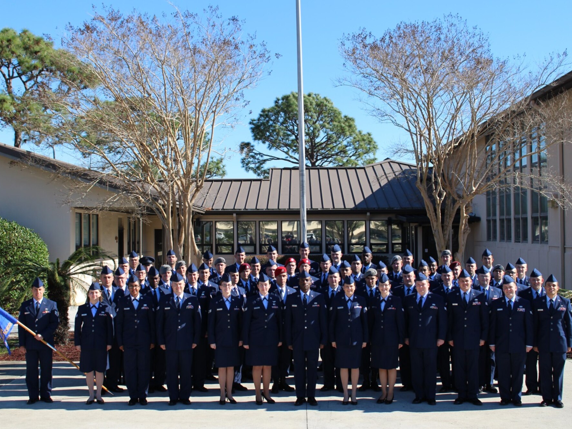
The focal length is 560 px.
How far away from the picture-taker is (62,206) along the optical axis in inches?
657

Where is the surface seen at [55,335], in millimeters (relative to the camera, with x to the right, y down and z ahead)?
(-4703, 2472, 11443)

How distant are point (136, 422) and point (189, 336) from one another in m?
1.31

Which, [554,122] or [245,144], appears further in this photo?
[245,144]

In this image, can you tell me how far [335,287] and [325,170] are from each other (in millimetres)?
20822

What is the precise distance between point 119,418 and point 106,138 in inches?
388

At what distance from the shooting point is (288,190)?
26377mm

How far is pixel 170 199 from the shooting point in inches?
588

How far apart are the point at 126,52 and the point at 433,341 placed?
34.0ft

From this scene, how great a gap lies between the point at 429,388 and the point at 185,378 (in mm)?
3270

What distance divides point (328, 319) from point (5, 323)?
16.0 ft

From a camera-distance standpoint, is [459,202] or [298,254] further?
[298,254]

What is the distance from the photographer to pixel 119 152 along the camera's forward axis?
16.4 m

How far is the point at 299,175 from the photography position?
51.2 feet

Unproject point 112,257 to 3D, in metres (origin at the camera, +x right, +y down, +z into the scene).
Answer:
(-6.29, 1.54, 20.40)

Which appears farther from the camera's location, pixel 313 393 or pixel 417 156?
pixel 417 156

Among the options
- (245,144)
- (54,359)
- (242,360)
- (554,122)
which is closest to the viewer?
(242,360)

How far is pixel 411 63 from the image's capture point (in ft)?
49.4

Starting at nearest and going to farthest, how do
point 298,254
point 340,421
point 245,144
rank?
1. point 340,421
2. point 298,254
3. point 245,144

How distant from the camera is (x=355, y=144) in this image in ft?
147

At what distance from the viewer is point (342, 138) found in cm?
4457

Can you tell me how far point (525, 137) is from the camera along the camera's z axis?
54.4 ft

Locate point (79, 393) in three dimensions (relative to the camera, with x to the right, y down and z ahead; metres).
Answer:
(-3.03, 2.63, 8.24)
